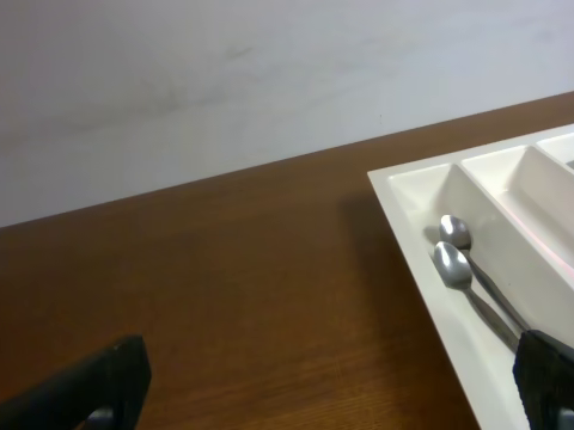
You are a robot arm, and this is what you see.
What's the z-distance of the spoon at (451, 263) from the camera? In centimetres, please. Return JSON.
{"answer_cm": 32.3}

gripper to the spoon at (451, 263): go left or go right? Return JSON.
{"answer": "right"}

